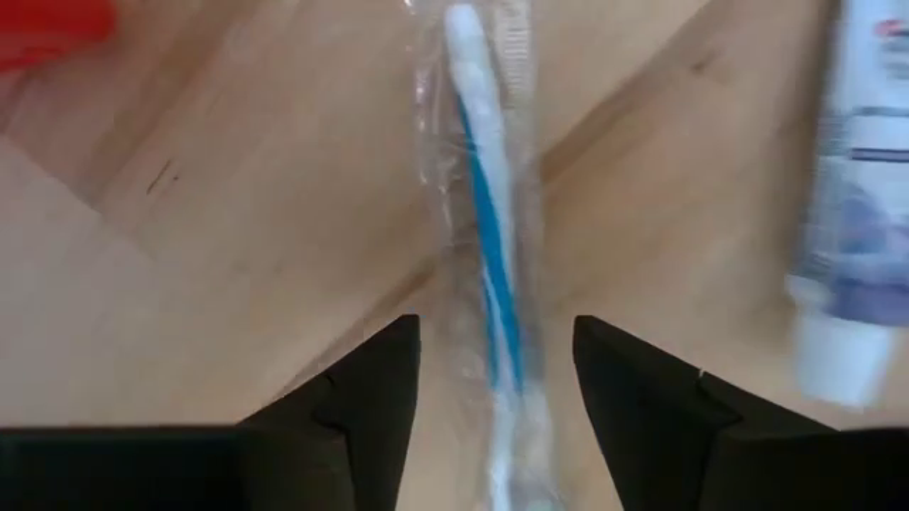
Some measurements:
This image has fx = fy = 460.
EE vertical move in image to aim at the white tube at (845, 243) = up
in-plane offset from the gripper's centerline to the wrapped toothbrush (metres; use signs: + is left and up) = [0.004, 0.021]
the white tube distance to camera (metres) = 0.097
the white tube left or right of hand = right
